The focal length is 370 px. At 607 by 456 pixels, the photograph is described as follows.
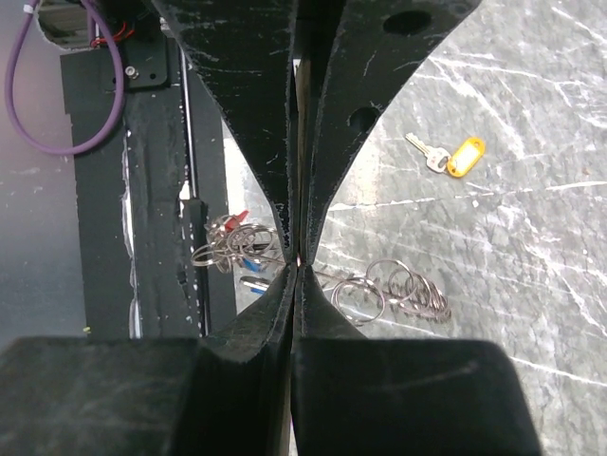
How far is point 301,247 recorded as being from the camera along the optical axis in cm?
14.5

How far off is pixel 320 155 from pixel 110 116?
361 millimetres

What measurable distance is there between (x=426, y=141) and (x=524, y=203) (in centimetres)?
11.9

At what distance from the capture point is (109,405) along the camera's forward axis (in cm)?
3.1

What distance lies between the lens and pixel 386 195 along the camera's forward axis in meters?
0.385

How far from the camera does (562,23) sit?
0.396 metres

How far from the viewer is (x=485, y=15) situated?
0.398m

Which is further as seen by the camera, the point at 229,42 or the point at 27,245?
the point at 27,245

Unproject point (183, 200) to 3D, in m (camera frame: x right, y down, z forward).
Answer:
(-0.132, -0.026, 0.387)

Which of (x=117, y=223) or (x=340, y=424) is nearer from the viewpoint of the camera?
(x=340, y=424)

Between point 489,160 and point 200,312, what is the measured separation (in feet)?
1.106

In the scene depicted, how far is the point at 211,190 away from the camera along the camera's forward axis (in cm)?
39.1

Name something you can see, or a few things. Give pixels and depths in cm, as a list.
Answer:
- yellow tag [457,157]: 38.2 cm

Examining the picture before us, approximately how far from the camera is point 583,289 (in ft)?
1.232

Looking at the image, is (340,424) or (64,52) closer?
(340,424)

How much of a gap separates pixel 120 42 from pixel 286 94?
405 mm

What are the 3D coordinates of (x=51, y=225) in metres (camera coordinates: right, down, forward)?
(-0.270, 0.000, 0.385)

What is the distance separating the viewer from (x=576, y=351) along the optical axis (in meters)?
0.371
